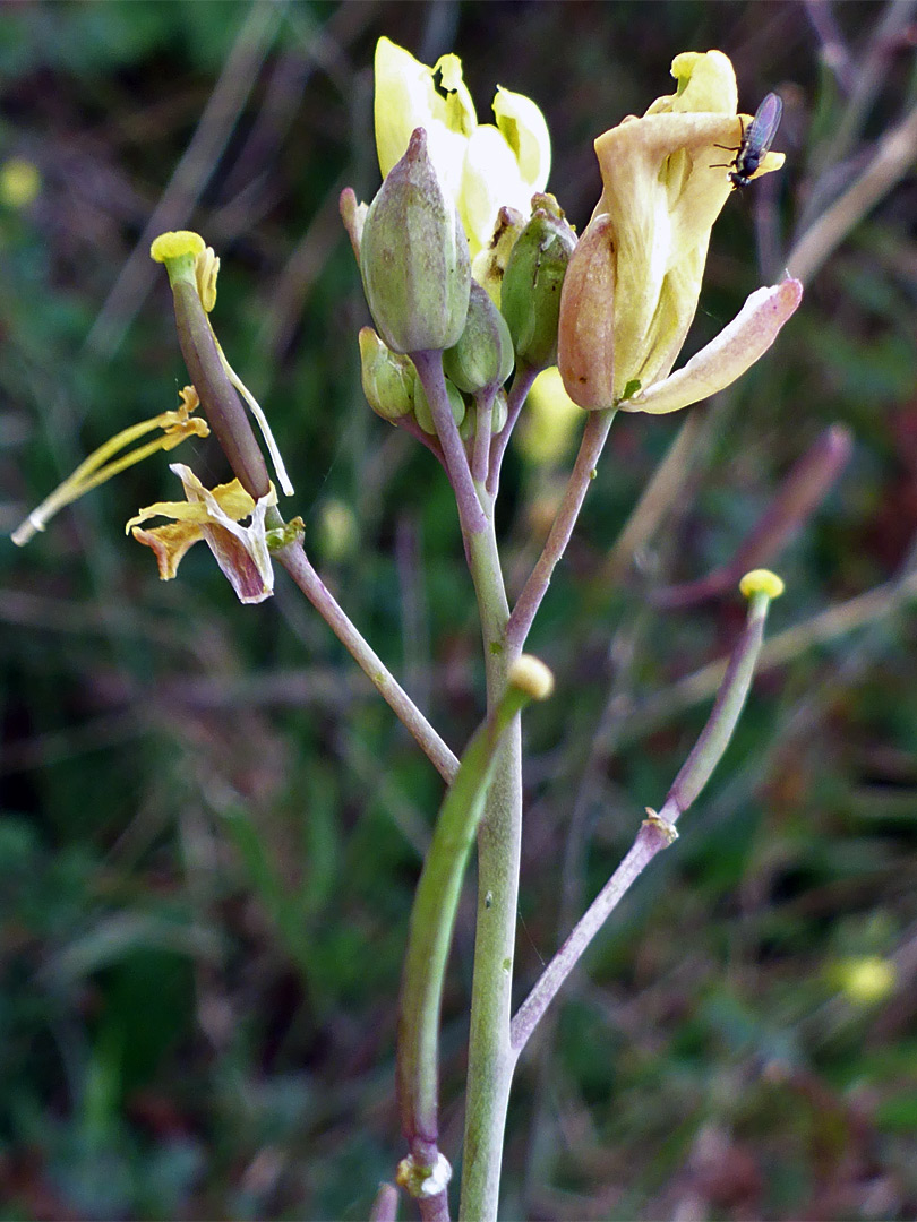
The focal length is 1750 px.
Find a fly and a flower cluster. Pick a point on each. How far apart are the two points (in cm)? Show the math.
Fly: pixel (753, 142), depth ≈ 5.8 cm
Flower cluster: pixel (478, 294), depth ≈ 5.6 cm
Difference across the image ≈ 1.0 cm
Depth difference = 5.8 - 5.6 = 0.2 cm
Distance = √(difference across the image² + depth difference²) = √(1.0² + 0.2²) = 1.0 cm
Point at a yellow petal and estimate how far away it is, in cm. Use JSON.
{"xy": [659, 230], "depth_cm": 5.5}
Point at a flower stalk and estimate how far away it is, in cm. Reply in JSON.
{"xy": [669, 811], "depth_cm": 6.2}
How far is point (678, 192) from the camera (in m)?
0.056
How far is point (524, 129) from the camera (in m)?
0.061
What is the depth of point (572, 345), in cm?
5.5
